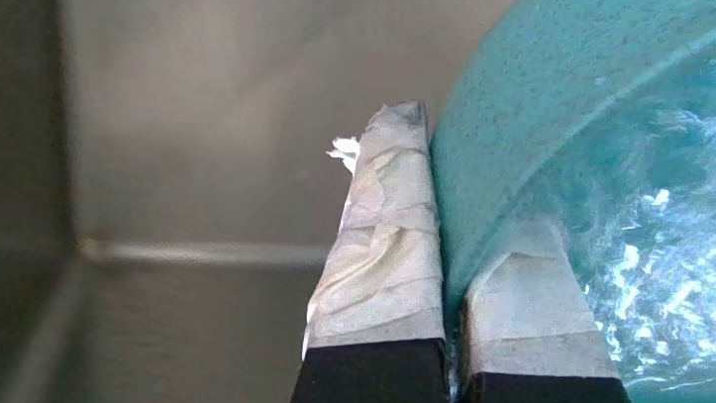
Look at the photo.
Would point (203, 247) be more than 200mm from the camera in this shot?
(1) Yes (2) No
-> 1
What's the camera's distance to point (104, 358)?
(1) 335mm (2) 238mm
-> 1
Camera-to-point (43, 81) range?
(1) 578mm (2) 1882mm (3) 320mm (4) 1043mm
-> 3
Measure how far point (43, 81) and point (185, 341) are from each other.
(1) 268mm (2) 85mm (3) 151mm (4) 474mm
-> 3
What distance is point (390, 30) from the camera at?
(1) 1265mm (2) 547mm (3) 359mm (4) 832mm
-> 3
